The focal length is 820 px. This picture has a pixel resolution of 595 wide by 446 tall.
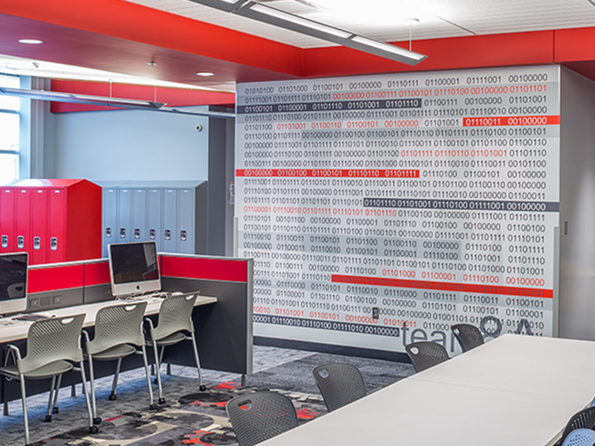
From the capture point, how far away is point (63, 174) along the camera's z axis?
46.8 feet

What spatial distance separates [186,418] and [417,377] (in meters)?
2.37

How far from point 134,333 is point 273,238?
270 centimetres

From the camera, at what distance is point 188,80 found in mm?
8684

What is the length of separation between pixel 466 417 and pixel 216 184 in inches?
378

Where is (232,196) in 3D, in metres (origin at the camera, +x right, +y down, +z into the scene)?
(-1.02, -0.41, 13.08)

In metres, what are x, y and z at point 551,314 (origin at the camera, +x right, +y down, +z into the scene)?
(2.27, 0.82, 7.18)

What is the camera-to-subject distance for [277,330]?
8.72 m

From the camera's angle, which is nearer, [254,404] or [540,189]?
[254,404]

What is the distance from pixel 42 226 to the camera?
9.94 meters

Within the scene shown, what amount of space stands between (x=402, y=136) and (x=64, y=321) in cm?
374

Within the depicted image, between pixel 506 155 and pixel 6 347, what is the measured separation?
446 centimetres

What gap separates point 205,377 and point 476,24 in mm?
3863

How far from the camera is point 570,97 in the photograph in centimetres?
738

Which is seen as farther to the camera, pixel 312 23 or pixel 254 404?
pixel 312 23

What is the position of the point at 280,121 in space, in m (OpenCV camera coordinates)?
(-0.17, -1.05, 8.60)

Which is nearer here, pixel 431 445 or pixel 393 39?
pixel 431 445

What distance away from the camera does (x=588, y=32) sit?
6920 millimetres

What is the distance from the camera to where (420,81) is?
25.5 ft

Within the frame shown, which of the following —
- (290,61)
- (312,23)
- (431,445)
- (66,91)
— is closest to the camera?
(431,445)

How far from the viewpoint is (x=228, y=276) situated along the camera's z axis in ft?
23.5

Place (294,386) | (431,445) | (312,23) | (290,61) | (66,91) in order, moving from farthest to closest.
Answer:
(66,91), (290,61), (294,386), (312,23), (431,445)

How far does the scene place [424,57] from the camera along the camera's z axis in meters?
6.79
